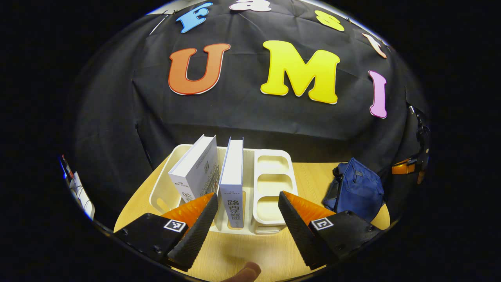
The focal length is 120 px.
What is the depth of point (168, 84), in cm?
40.1
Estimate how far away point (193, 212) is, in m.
0.089
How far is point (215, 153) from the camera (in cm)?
27.6
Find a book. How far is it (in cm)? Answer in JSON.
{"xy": [232, 171], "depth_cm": 16.5}
